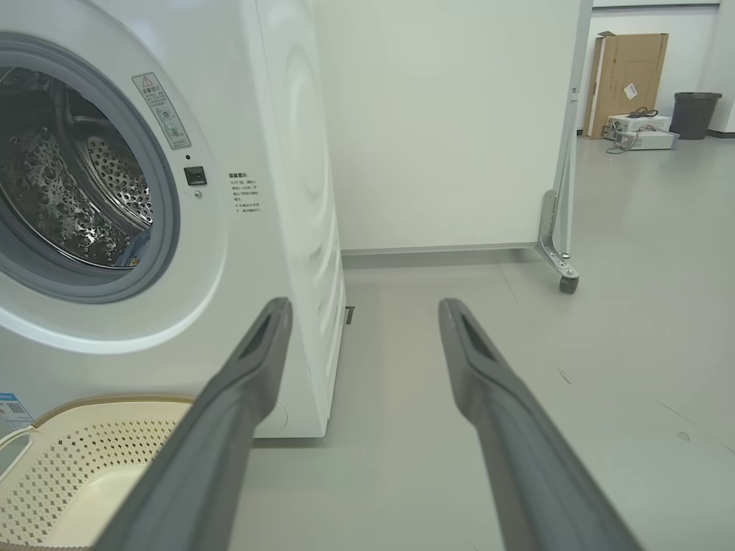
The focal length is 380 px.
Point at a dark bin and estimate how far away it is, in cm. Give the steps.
Position in the image: (696, 104)
Opposite edges: (673, 112), (711, 117)
Apparent span = √((711 − 673)² + (117 − 112)²) = 38 px
Actual span ≈ 24.7 cm
Distance = focal length × actual span ÷ apparent span = 380 × 24.7 ÷ 38 = 247.0 cm
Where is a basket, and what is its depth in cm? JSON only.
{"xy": [49, 503], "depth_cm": 51.8}
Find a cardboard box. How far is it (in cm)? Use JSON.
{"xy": [628, 58], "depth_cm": 257.6}
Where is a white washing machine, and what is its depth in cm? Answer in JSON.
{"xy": [96, 132], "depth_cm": 67.0}
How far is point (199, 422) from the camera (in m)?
0.073
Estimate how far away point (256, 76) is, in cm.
35.3
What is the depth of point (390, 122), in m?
0.923
